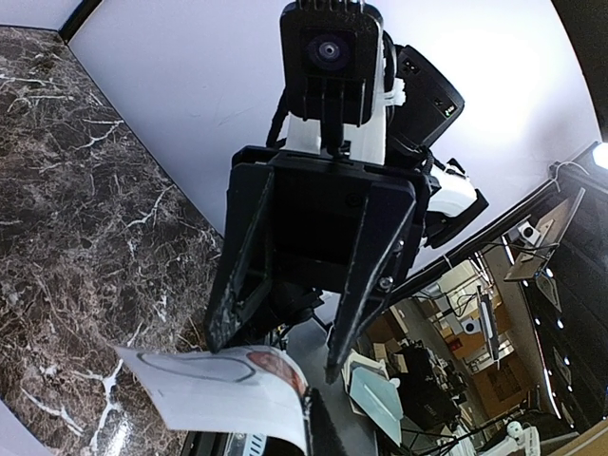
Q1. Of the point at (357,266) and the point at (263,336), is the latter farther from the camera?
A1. Yes.

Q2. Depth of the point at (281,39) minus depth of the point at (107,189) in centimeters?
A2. -34 cm.

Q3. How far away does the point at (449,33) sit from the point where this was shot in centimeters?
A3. 53 cm.

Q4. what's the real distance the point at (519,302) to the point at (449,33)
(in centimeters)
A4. 635 cm.

